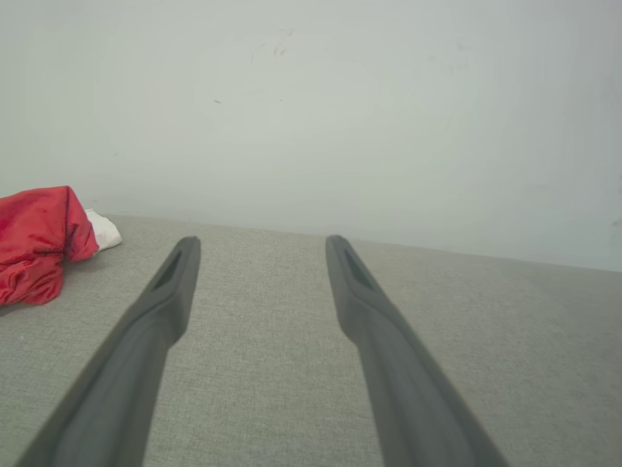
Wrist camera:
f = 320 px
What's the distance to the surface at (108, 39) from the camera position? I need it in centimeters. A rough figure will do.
~50 cm.
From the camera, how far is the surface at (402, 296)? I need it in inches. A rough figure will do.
~14 in.
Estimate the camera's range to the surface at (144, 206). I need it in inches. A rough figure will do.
~26 in.
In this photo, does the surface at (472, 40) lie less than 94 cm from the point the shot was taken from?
Yes.
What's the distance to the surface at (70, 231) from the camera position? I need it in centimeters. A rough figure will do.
~30 cm.
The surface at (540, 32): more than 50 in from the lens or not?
No.
